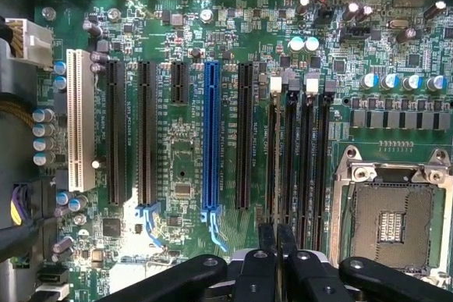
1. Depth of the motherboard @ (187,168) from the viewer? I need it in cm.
19.7 cm
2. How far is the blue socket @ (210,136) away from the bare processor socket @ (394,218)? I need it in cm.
12.7 cm
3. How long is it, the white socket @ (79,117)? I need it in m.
0.084 m
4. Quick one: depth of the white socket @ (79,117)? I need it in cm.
18.1 cm
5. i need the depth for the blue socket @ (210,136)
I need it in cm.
18.8 cm
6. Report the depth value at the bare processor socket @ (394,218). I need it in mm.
194 mm
